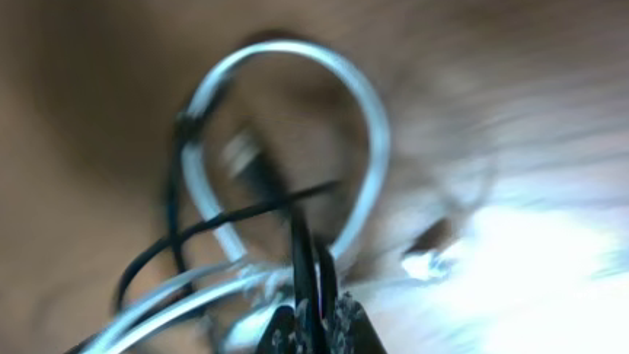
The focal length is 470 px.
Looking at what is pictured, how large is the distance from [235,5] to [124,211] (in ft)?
0.430

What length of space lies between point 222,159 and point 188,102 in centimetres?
3.0

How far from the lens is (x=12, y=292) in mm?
337

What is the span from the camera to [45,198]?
0.941ft

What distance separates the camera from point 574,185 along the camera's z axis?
152 millimetres

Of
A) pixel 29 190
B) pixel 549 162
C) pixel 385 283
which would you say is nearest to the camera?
pixel 549 162

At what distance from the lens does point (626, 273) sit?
0.151 metres

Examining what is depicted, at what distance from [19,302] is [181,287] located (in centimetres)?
17.1

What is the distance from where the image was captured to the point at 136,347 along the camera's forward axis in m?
0.282

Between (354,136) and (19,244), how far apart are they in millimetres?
261

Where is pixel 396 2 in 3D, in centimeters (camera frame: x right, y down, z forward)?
(2.8, -6.0, 16.3)

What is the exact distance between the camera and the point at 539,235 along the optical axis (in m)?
0.161

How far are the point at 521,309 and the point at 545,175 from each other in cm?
5.0

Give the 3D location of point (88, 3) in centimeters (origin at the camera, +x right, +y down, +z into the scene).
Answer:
(-11.0, -8.4, 22.8)

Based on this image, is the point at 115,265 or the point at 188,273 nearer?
the point at 188,273

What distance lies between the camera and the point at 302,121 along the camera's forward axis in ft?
0.628

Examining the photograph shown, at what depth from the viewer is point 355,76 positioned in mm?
176

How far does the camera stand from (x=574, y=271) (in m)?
0.158

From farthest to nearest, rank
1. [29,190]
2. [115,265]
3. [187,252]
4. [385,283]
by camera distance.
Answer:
[29,190] → [115,265] → [187,252] → [385,283]

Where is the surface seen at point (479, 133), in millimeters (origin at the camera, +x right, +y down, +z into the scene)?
(56, -15, 161)

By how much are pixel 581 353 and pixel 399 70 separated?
0.118m

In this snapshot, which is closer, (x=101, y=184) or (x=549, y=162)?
(x=549, y=162)

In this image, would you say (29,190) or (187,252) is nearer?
(187,252)
